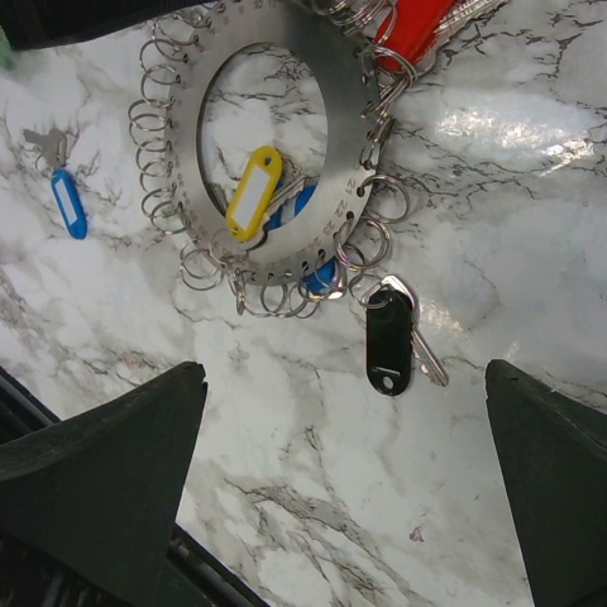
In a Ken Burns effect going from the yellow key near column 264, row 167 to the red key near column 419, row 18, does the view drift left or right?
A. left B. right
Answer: B
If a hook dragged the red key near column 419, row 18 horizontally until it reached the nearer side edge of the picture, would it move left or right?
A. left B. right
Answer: B
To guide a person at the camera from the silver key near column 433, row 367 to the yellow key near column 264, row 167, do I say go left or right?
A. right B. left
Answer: B
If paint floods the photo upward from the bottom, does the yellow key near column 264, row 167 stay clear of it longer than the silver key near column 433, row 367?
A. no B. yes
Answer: B
